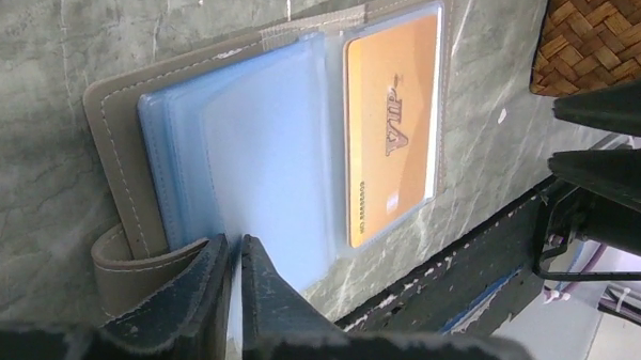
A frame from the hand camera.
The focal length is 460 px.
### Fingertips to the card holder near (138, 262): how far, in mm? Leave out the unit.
35

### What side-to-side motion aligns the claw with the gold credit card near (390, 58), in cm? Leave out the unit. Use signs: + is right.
5.6

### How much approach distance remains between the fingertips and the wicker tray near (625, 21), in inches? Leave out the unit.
5.6

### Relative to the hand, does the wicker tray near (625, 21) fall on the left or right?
right

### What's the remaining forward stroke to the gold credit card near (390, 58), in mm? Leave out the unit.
66

